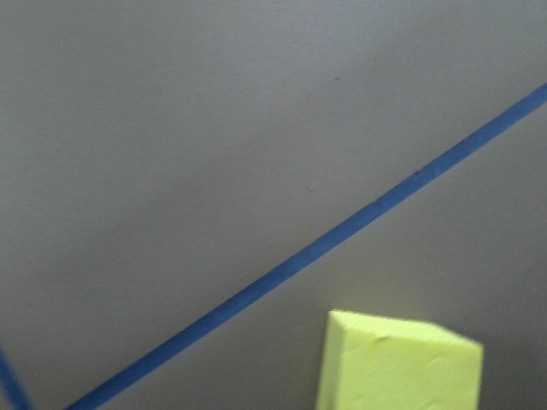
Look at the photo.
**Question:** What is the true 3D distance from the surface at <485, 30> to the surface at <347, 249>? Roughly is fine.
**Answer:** The vector from the surface at <485, 30> to the surface at <347, 249> has a length of 0.17 metres.

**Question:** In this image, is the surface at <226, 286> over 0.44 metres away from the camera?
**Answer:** no

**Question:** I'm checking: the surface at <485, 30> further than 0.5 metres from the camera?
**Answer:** no

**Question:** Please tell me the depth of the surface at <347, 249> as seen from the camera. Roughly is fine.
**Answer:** Relative to the camera, the surface at <347, 249> sits at a depth of 0.24 metres.

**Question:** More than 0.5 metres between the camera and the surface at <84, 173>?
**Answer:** no

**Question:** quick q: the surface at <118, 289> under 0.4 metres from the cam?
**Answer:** yes

